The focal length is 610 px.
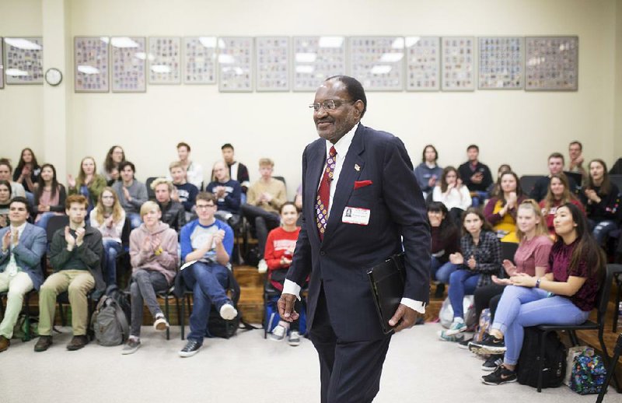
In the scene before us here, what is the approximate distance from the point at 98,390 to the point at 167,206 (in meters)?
2.62

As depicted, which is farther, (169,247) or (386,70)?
(386,70)

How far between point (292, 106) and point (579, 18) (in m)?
3.79

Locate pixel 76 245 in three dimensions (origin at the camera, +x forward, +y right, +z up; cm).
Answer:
(488, -188, -35)

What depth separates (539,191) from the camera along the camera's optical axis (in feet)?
21.9

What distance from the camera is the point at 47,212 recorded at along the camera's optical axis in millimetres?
6566

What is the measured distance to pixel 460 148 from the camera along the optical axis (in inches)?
306

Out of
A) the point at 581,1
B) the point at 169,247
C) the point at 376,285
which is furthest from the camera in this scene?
the point at 581,1

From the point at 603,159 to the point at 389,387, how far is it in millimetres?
5388

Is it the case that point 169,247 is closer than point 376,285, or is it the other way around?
point 376,285

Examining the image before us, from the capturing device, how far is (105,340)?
468cm

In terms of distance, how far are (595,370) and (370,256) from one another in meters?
2.35

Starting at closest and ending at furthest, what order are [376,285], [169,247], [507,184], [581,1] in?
1. [376,285]
2. [169,247]
3. [507,184]
4. [581,1]

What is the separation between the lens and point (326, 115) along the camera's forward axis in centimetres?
198

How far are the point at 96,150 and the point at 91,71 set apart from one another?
39.3 inches

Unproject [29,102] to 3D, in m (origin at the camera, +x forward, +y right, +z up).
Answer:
(7.85, -3.62, 1.28)

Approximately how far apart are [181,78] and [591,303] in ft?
18.7

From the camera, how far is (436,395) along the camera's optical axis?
3580mm

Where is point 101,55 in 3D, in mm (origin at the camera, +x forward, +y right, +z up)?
(7730, -2660, 1850)

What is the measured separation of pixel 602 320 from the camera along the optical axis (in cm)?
365

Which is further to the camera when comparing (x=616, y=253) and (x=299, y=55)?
(x=299, y=55)

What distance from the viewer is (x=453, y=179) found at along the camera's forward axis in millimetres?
6797

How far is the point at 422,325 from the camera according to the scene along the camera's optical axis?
17.2 ft
